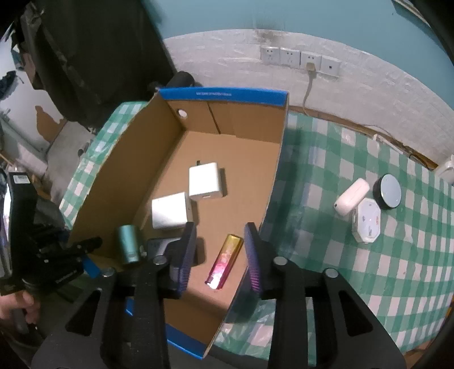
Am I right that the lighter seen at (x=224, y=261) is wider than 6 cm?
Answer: no
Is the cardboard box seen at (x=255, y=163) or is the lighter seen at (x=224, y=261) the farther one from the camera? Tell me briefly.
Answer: That's the cardboard box.
